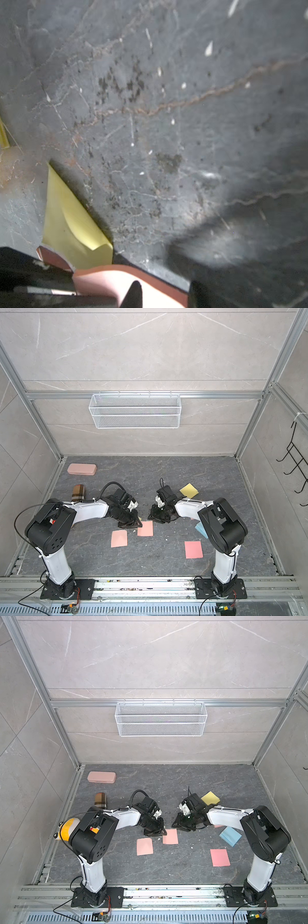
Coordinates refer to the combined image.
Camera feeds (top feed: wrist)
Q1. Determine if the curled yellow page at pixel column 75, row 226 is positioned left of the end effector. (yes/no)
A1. Yes.

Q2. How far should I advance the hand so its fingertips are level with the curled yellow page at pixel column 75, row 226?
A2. 2.0 in.

